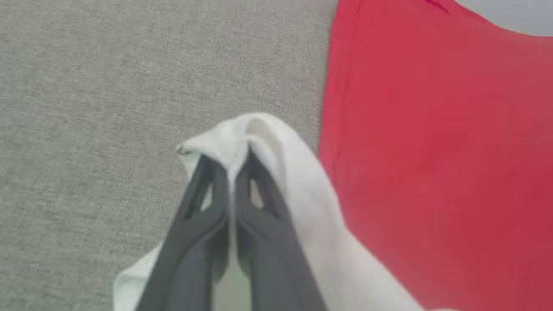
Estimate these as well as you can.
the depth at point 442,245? 7.2 in
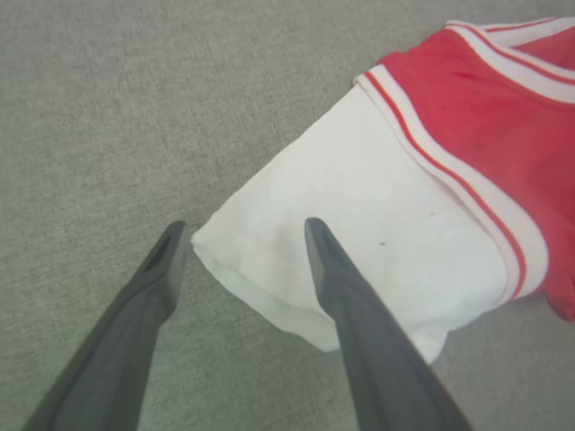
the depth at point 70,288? 4.5 in
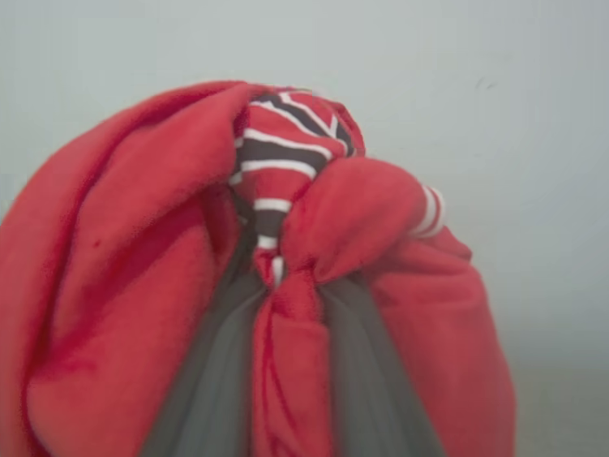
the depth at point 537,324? 21.5 in
